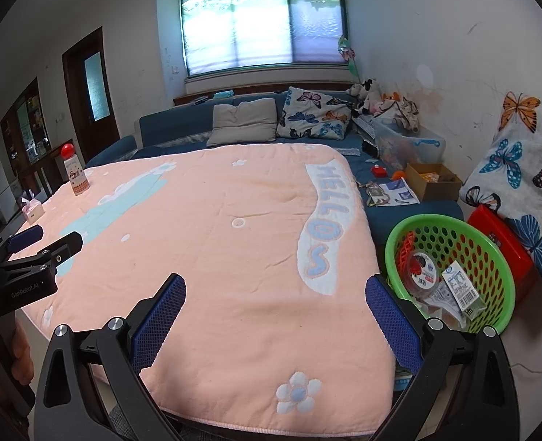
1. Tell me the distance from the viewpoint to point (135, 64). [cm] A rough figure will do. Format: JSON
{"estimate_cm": 164}
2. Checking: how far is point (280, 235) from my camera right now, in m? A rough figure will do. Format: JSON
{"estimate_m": 0.35}
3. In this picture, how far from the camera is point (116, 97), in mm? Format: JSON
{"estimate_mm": 1837}
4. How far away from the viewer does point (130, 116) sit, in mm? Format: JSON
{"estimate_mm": 1990}
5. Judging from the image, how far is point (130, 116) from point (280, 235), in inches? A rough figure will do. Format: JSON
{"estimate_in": 102}
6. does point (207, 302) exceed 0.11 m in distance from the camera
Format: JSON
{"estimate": true}
